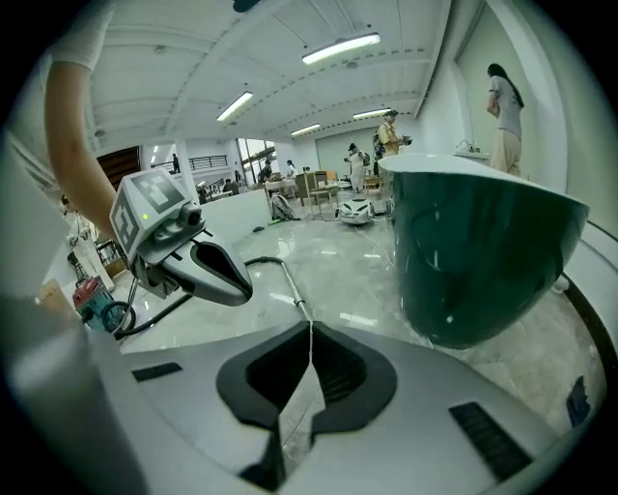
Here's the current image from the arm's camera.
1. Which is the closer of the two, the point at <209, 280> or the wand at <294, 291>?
the point at <209, 280>
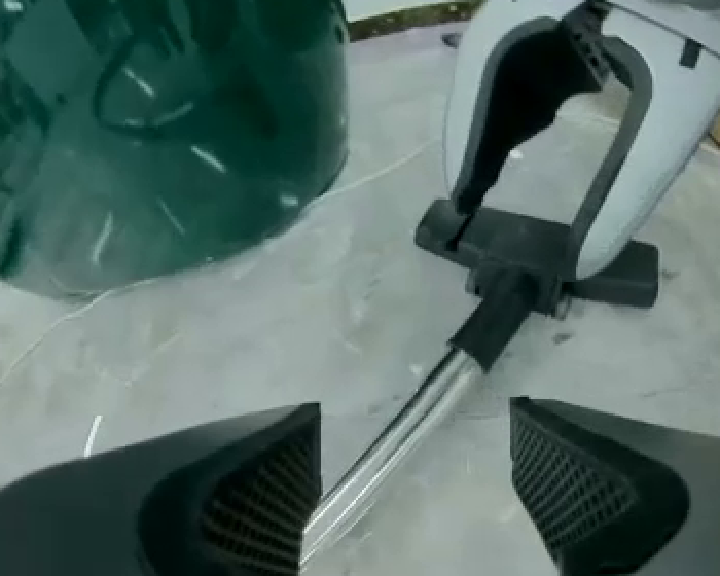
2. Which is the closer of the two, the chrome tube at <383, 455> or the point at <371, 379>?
the chrome tube at <383, 455>
